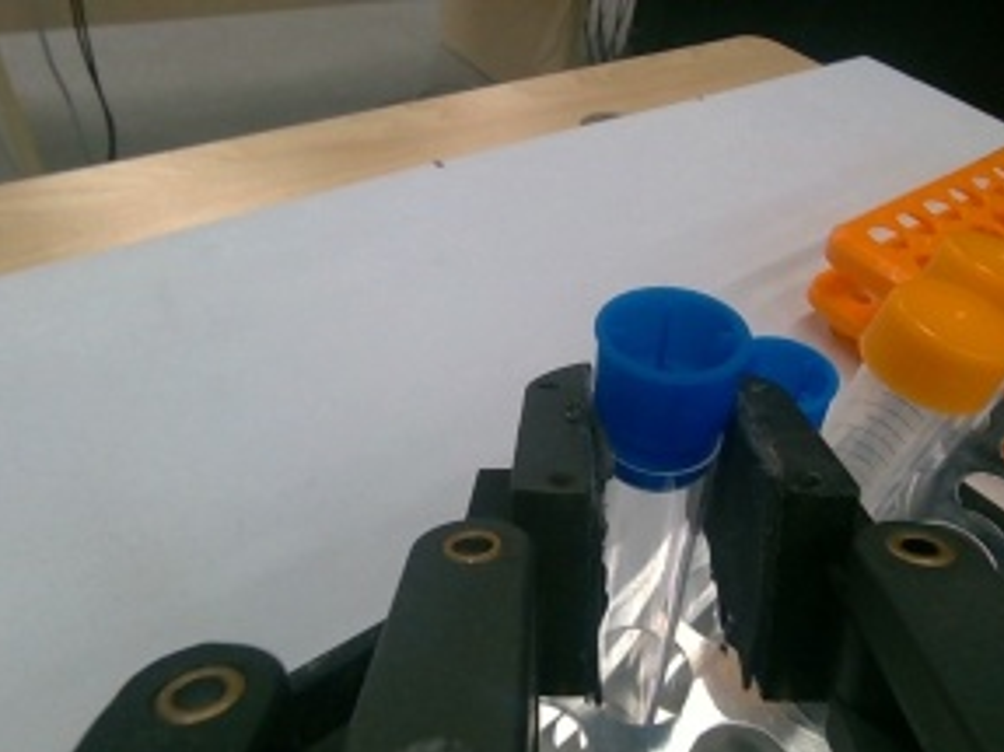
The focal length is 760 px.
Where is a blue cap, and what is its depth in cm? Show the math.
Location: (669, 334)
Edge pixels: (673, 288), (673, 484)
Apparent size = 484 - 288 = 196 px
Actual size ~ 2.6 cm
Depth = focal length * actual size / apparent size = 760 * 2.6 / 196 = 10.1 cm
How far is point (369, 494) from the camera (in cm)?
23.5
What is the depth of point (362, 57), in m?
2.01
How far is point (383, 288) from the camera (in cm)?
30.7
